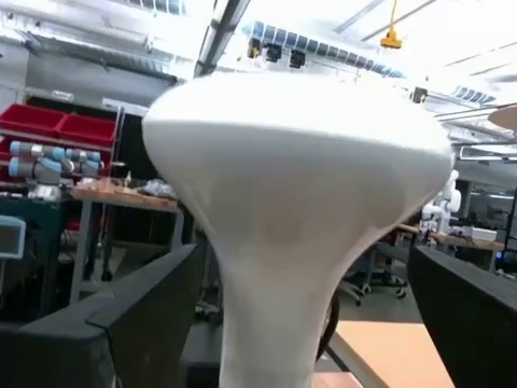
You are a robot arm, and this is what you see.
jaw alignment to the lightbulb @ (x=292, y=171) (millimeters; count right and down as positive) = [-6, -31]
